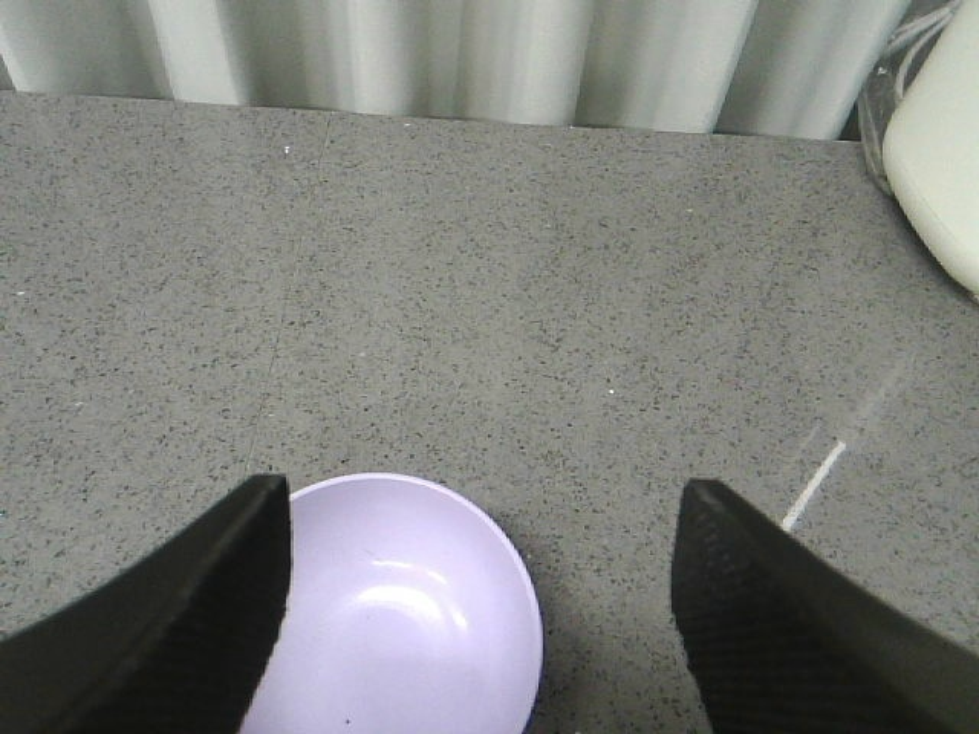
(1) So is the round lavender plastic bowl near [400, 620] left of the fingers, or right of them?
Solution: Confirmed: left.
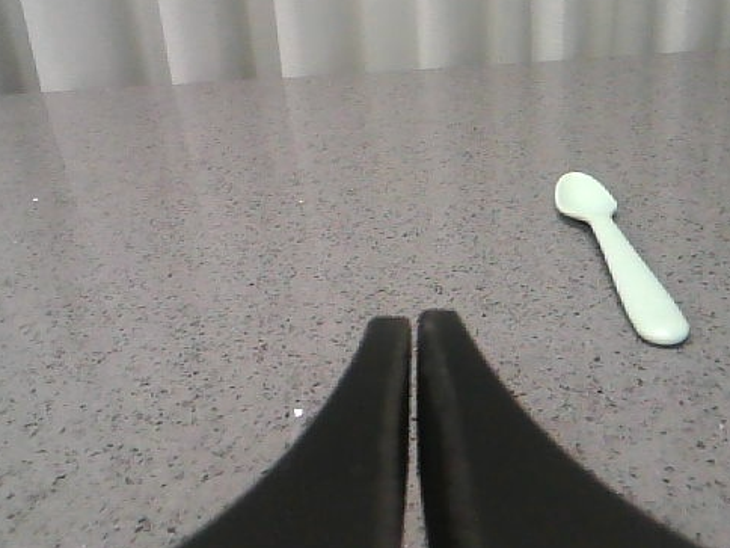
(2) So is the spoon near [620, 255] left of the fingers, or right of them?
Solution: Confirmed: right.
